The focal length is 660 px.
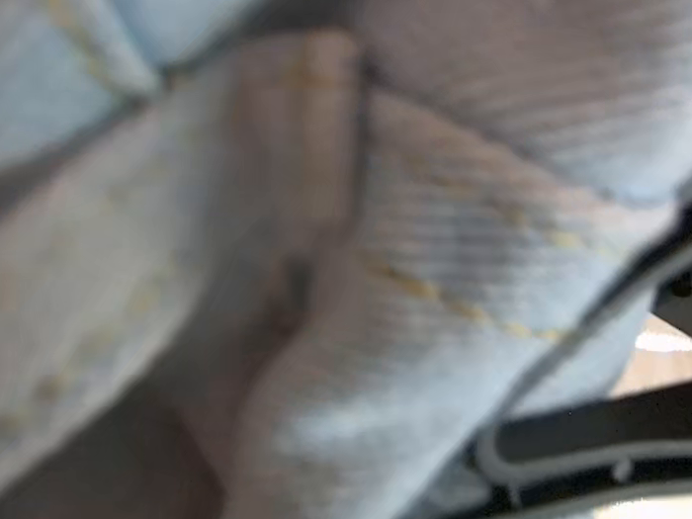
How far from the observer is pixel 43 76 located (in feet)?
0.164

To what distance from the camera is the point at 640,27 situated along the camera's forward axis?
46mm

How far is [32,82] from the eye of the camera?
50 mm

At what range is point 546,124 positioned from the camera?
51 millimetres
